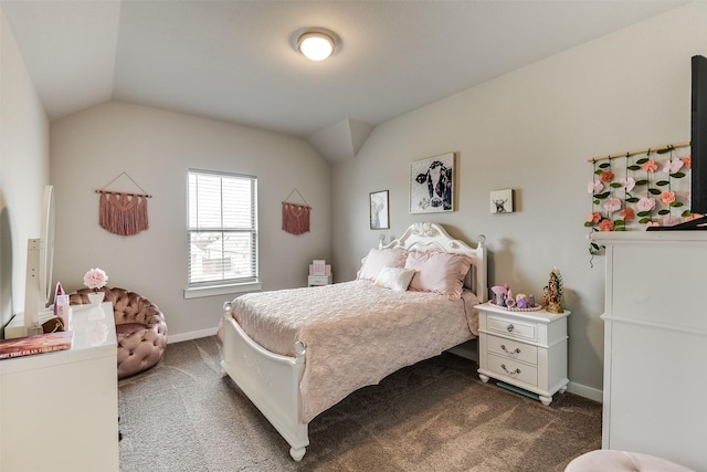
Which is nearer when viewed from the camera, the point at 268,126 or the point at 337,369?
the point at 337,369

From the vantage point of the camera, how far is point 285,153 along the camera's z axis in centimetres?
464

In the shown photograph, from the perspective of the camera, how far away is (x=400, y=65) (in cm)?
277

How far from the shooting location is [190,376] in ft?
9.48

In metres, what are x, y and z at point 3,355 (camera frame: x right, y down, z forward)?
(-1.22, 0.42, 1.15)

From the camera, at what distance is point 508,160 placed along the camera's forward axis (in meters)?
2.96

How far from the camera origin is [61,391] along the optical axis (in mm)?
1190

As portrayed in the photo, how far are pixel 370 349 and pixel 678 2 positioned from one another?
115 inches

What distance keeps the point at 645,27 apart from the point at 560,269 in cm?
175

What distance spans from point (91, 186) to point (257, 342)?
2545 mm

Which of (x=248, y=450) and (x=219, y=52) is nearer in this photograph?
(x=248, y=450)

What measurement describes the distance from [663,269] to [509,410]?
152 cm

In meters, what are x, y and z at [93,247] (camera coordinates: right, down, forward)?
(-2.66, 0.11, 3.37)

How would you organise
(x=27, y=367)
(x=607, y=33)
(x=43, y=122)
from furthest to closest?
(x=43, y=122) → (x=607, y=33) → (x=27, y=367)

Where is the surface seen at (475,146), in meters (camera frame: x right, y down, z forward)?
(1.19, -0.87, 3.22)

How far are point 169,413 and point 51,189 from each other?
1.65m

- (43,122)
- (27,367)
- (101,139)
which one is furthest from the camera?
(101,139)

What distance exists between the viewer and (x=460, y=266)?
9.93 ft

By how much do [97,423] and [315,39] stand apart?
241 cm

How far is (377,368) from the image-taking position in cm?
218

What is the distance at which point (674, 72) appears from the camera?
2115 millimetres

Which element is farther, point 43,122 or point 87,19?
point 43,122

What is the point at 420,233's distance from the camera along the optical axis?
360 centimetres
